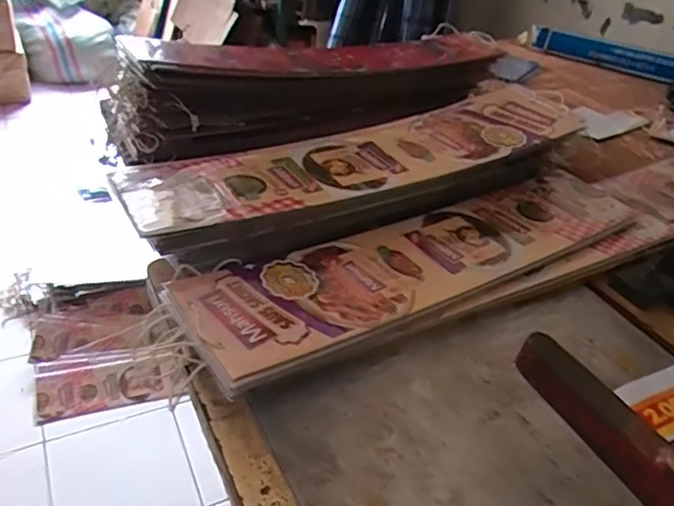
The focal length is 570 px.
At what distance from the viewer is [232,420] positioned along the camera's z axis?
44.7 cm

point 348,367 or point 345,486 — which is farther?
point 348,367

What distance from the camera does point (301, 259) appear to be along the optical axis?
55.5 centimetres

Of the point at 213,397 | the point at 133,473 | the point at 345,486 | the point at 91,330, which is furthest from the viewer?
the point at 91,330

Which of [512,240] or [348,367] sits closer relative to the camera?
[348,367]

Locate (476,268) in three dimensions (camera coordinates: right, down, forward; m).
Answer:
(0.145, 0.016, 0.593)

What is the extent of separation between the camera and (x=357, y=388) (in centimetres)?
48.0

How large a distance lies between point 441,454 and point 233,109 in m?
0.486

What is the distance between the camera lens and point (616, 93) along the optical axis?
1.160 metres

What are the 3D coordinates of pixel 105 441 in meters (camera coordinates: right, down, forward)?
(-0.590, 0.480, 1.448)

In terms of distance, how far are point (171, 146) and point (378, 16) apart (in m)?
1.803

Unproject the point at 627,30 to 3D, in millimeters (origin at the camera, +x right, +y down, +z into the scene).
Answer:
(952, -730, 1876)

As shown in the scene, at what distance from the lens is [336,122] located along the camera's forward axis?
827mm

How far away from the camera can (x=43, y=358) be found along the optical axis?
155.7 centimetres

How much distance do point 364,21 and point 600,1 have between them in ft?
2.803

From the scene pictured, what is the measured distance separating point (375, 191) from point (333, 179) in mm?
47

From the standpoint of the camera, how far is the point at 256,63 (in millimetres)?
704

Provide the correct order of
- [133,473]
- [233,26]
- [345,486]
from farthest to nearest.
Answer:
[233,26] > [133,473] > [345,486]

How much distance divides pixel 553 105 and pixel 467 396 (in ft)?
1.576

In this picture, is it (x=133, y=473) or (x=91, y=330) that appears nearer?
(x=133, y=473)

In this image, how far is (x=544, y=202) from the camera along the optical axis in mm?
728

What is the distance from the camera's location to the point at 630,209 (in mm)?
734

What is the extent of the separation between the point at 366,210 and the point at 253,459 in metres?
0.297
